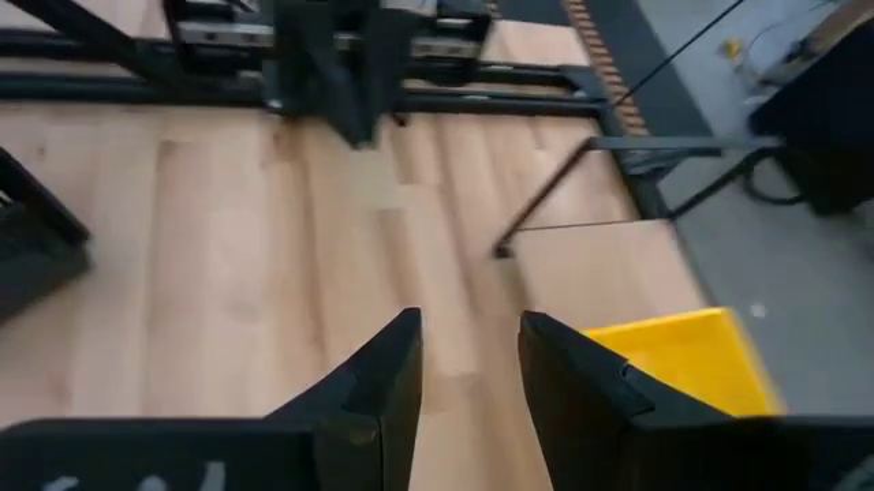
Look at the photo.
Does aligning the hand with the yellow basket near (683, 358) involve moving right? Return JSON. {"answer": true}
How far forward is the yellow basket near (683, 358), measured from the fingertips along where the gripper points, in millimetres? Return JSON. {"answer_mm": 230}
